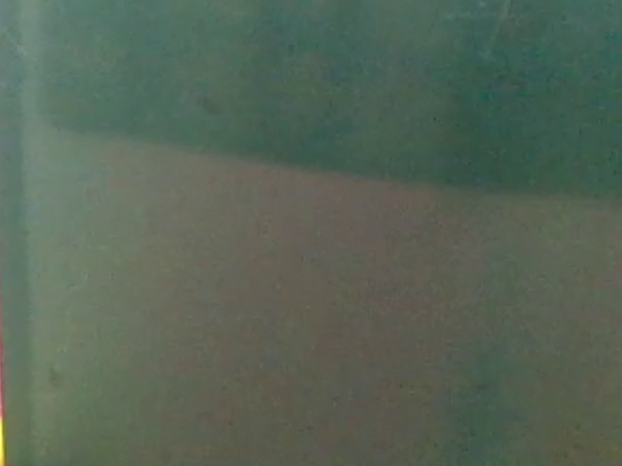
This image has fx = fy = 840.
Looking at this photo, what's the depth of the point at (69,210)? It's 0.064 m away.
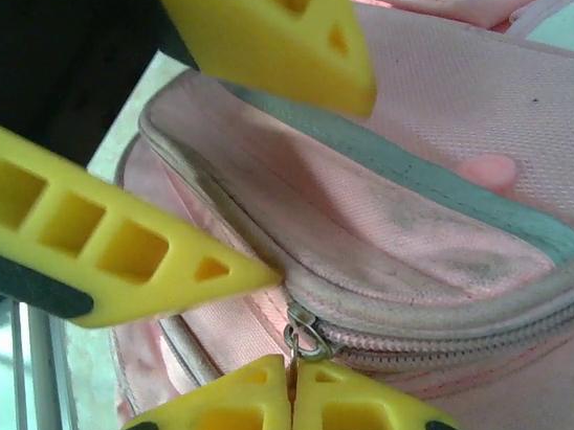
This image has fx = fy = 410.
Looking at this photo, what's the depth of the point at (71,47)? It's 0.104 m away.
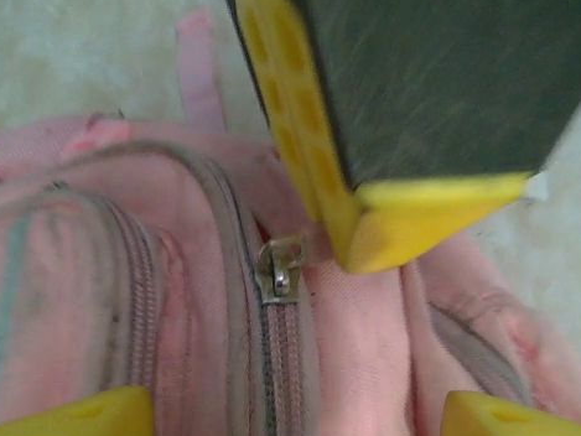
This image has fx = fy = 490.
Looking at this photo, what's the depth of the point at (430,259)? It's 0.175 m away.
